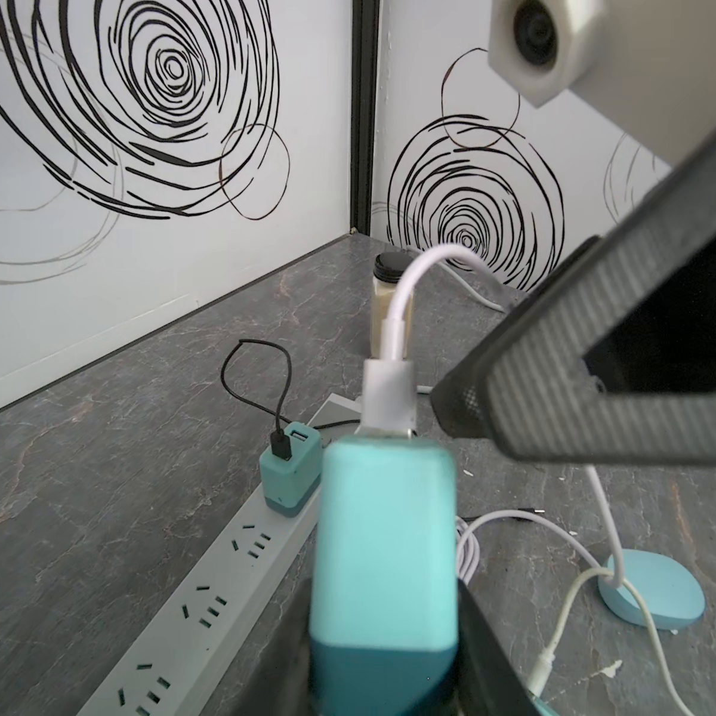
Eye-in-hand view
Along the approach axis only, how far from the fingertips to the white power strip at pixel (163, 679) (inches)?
Approx. 2.1 in.

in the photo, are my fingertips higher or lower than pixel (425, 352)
Lower.

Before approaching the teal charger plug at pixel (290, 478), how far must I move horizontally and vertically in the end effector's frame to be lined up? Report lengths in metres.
Left: 0.056 m, then down: 0.085 m.

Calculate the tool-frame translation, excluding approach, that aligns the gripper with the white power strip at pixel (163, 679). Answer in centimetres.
Left: 11.3 cm, then down: 14.4 cm.

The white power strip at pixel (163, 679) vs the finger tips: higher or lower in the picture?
Lower.

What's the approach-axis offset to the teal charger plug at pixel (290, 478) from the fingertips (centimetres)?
Approx. 12.9 cm.

